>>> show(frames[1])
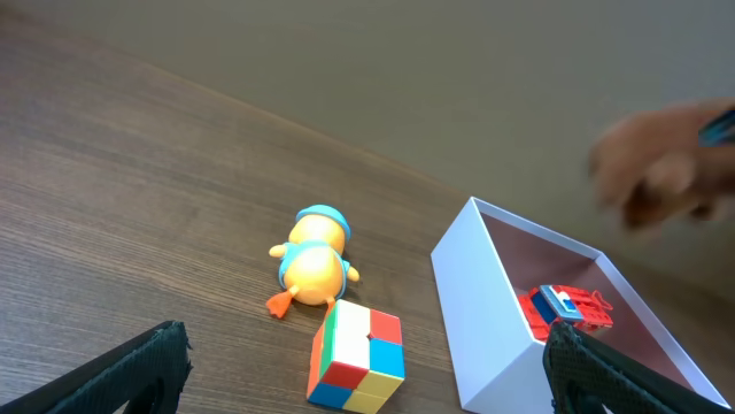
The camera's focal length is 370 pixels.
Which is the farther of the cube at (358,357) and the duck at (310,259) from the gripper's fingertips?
the duck
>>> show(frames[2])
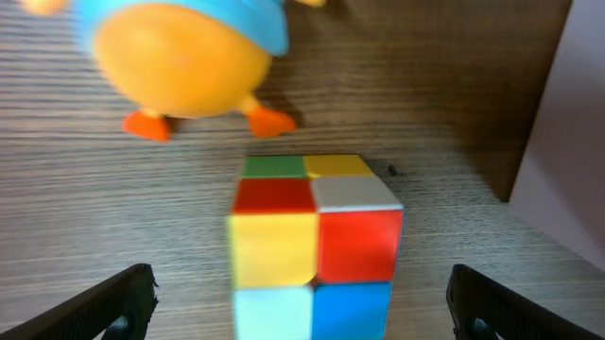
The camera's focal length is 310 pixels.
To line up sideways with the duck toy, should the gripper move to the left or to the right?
left
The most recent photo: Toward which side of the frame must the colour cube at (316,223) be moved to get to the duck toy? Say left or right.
left
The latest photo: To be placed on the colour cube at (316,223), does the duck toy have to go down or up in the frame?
down
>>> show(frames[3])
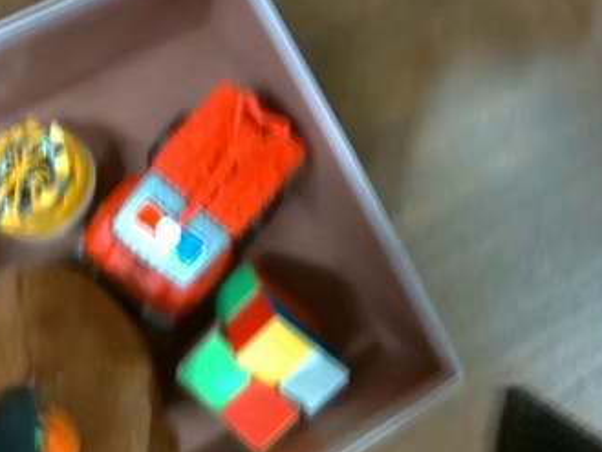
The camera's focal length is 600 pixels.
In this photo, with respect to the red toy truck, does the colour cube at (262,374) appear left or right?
right
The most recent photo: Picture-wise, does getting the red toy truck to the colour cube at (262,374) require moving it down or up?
down
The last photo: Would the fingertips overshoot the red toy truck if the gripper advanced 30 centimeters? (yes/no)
yes
